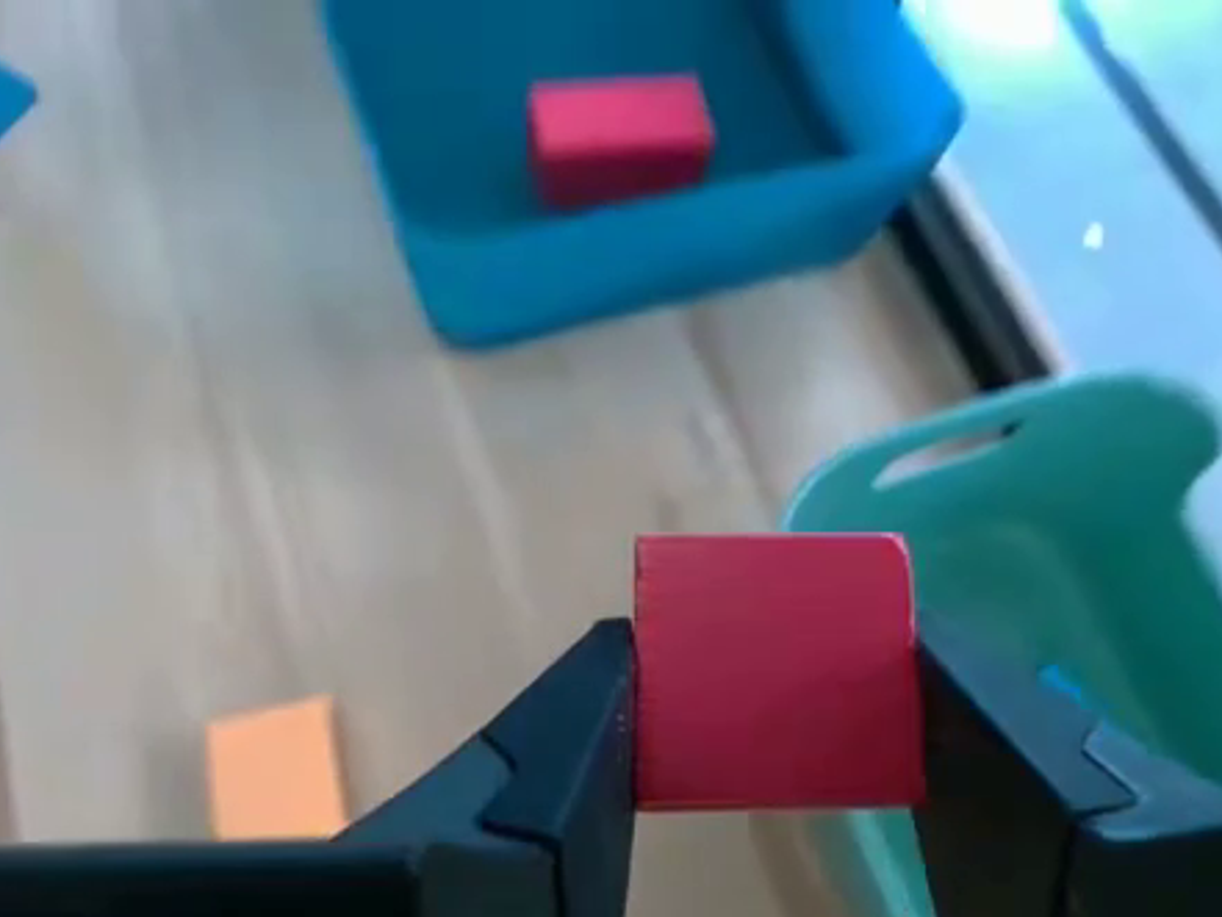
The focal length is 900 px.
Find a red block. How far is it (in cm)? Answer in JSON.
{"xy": [780, 716], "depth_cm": 9.5}
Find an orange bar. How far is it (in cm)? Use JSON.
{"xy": [267, 746], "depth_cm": 22.8}
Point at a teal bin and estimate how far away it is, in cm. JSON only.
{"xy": [1026, 486], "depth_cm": 28.1}
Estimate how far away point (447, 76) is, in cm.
35.0
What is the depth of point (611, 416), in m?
0.305
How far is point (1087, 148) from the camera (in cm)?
167.9
